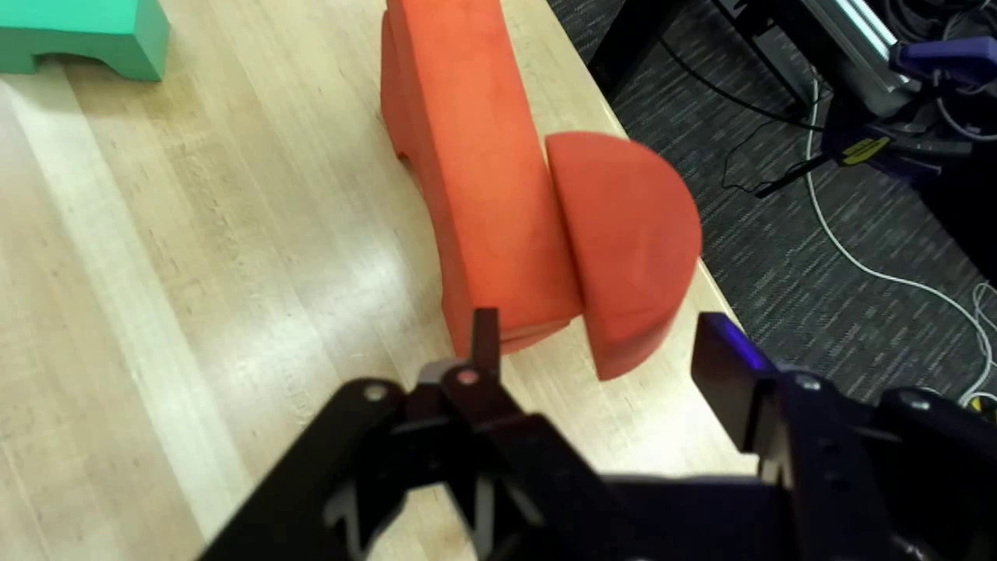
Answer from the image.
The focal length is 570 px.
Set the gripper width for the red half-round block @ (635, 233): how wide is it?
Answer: roughly 4.3 cm
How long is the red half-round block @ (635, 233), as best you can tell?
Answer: roughly 7.5 cm
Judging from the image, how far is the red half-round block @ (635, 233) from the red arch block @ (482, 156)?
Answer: roughly 5.8 cm
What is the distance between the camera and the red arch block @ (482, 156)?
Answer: roughly 19.7 cm
